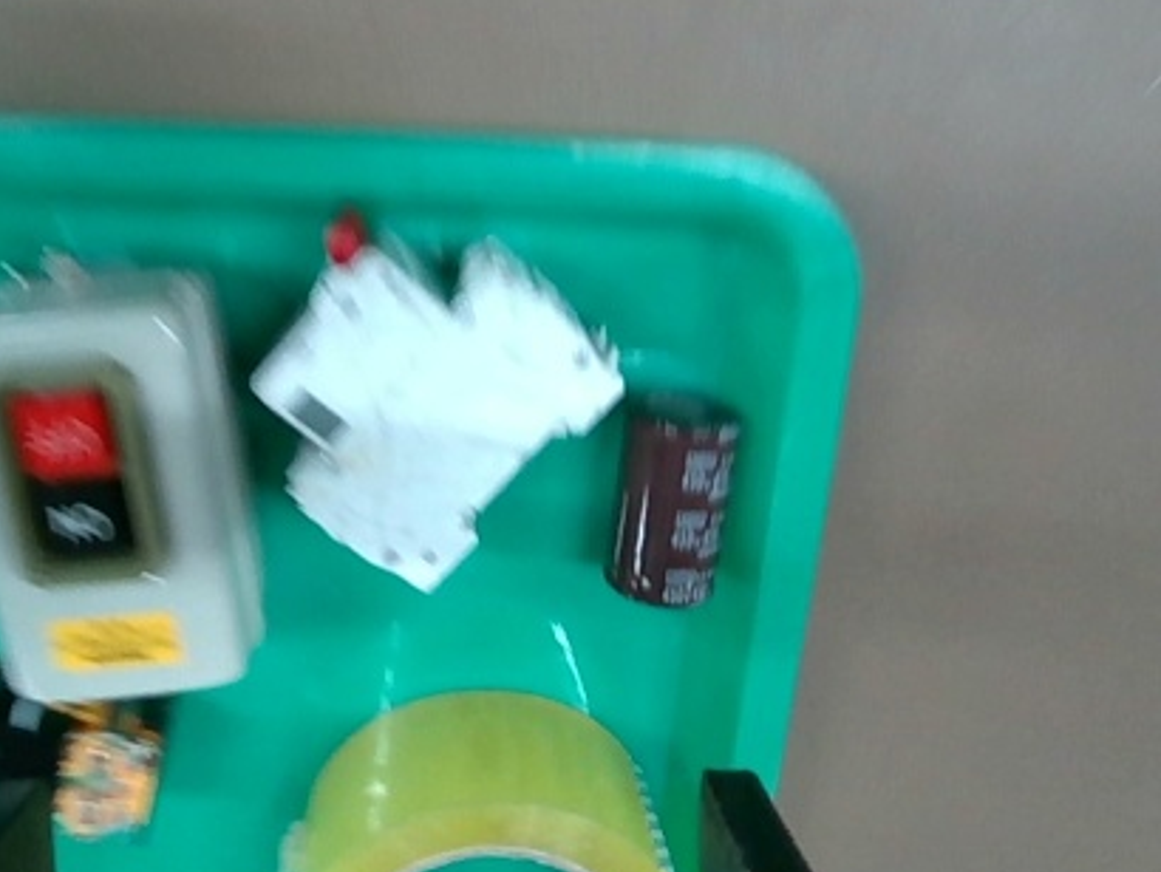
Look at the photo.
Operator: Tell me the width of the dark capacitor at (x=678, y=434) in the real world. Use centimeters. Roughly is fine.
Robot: That'd be about 3 cm.
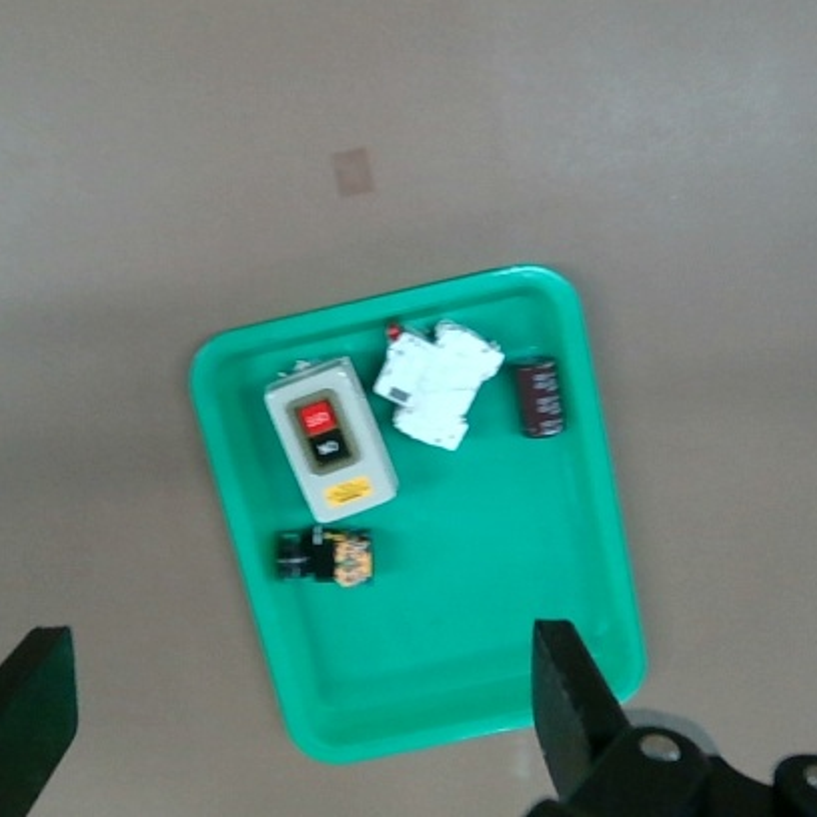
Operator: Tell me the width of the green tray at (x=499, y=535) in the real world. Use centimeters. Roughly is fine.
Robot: That'd be about 26 cm.
